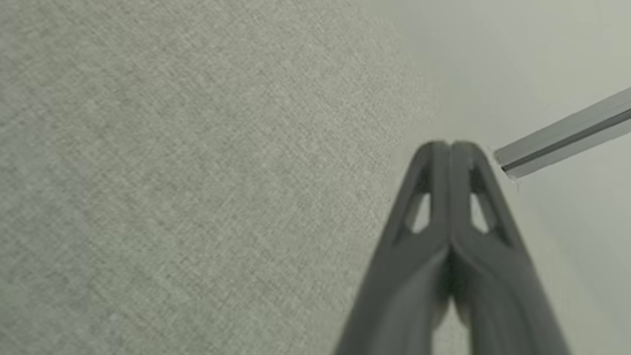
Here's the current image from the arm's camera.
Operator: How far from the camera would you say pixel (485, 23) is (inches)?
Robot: 26 inches
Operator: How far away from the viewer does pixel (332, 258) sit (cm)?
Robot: 25 centimeters
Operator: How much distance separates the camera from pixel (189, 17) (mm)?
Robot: 248 millimeters
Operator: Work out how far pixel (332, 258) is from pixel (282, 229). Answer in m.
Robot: 0.03 meters
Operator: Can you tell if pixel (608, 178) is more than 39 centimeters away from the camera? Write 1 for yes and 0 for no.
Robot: 1
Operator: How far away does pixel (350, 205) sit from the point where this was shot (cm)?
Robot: 27 centimeters
